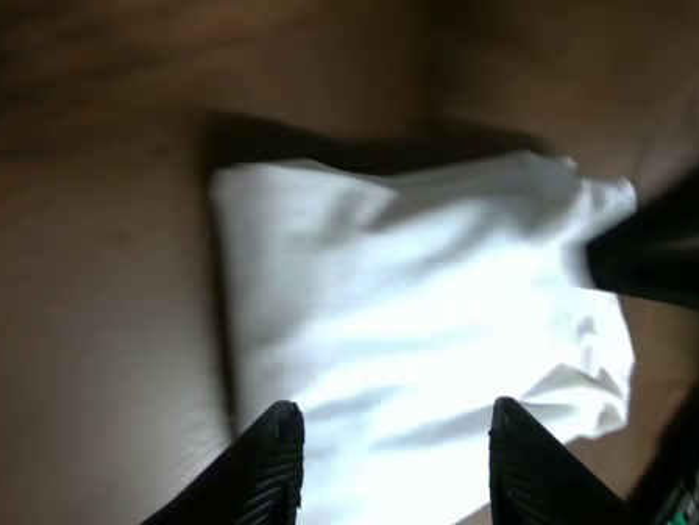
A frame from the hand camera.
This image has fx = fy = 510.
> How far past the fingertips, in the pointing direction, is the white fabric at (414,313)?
Close to 4.4 inches.
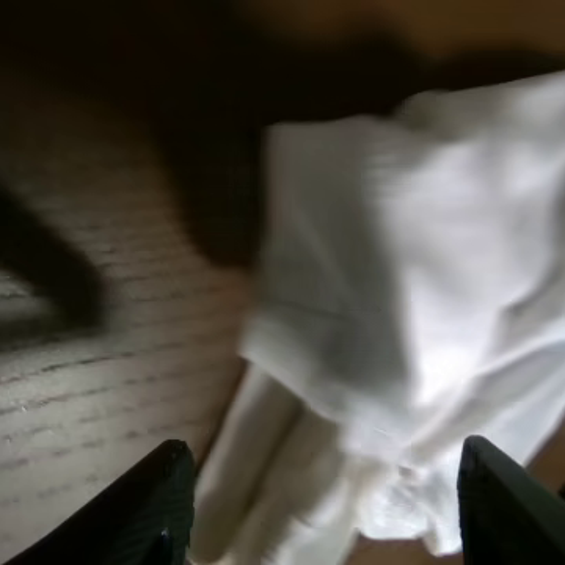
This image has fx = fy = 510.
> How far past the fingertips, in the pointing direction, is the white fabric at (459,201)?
Close to 1.2 inches.
